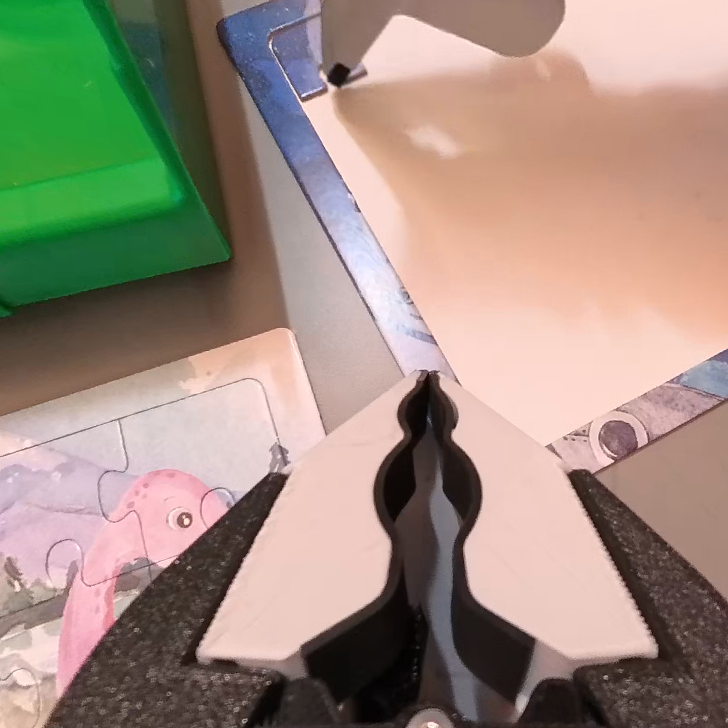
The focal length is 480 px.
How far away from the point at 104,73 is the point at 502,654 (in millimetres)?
238

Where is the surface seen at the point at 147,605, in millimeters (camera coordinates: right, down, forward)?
(-31, 36, 71)

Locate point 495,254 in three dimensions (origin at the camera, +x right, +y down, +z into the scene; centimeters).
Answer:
(4.7, -3.5, 16.8)

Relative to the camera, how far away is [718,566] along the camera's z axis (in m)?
0.122

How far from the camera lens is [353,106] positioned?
196mm

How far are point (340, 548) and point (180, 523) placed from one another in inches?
3.58

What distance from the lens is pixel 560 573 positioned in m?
0.067

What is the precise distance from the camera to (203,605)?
0.229ft

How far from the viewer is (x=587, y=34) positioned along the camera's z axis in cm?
19.4

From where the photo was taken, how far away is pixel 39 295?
15.0 cm

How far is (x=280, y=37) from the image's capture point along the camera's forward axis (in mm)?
211

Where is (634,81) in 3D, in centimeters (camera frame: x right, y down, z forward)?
(10.4, -10.4, 18.4)

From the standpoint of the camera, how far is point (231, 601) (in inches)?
2.74

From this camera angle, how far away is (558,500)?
0.081 metres

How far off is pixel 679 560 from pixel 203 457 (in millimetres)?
134
